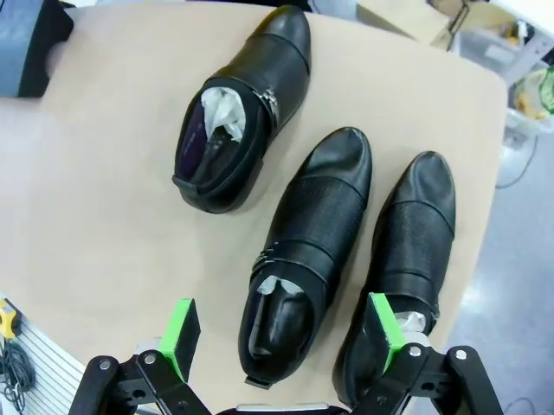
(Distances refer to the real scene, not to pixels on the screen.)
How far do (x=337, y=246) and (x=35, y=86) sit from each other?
0.565 metres

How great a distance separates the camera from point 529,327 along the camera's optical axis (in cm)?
105.4

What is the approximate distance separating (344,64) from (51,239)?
499mm

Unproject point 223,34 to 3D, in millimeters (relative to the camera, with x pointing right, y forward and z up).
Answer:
(-73, 377, 245)

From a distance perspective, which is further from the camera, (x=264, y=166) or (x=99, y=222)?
(x=99, y=222)

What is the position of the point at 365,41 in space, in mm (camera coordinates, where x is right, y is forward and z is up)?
(111, 344, 217)

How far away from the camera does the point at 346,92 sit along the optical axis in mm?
346

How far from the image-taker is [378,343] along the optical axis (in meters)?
0.109

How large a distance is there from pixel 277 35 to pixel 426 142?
208 millimetres

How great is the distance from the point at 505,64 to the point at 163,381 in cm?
163.1

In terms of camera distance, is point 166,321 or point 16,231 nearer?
point 166,321

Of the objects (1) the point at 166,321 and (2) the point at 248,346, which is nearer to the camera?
(2) the point at 248,346

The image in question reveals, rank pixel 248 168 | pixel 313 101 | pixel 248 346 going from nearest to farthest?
pixel 248 346 < pixel 248 168 < pixel 313 101

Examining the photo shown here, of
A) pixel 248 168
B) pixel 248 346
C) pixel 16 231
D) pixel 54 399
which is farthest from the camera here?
pixel 54 399

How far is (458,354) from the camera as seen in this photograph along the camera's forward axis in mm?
87

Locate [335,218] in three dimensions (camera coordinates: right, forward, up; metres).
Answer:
(0.053, 0.285, -0.004)

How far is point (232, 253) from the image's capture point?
0.358 meters

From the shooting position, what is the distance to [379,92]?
1.113 ft

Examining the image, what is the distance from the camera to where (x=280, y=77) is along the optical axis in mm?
298

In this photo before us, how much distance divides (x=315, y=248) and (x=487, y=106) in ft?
0.933

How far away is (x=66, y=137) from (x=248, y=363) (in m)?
0.435

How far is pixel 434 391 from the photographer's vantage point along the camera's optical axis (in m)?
0.084

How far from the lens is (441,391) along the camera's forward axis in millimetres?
83
